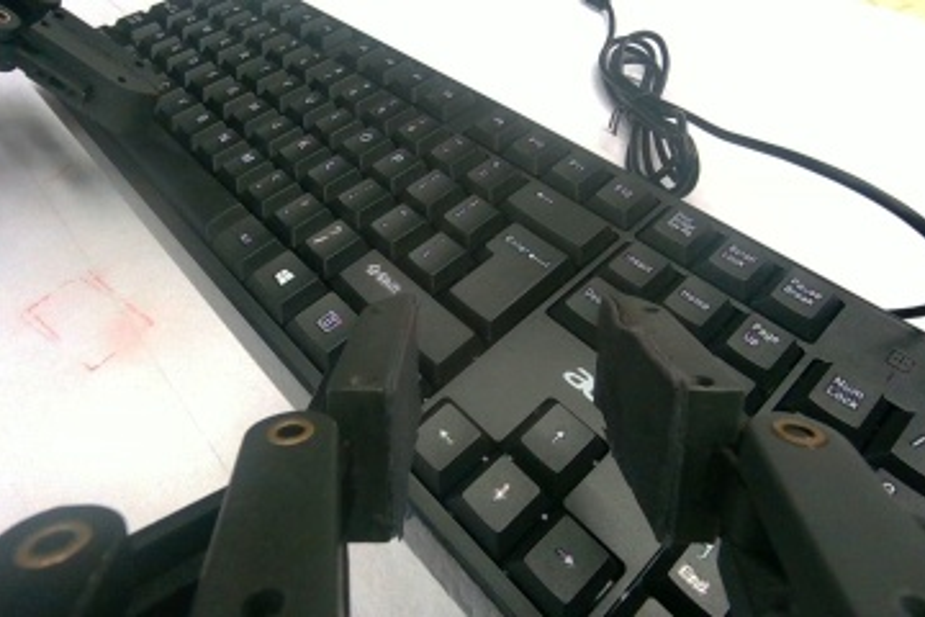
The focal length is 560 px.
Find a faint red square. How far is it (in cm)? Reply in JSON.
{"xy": [83, 317], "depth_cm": 18.8}
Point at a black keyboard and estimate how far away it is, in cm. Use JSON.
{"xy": [348, 186], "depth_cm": 19.5}
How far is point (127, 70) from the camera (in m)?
0.220
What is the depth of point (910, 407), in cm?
13.3
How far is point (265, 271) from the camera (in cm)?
17.1
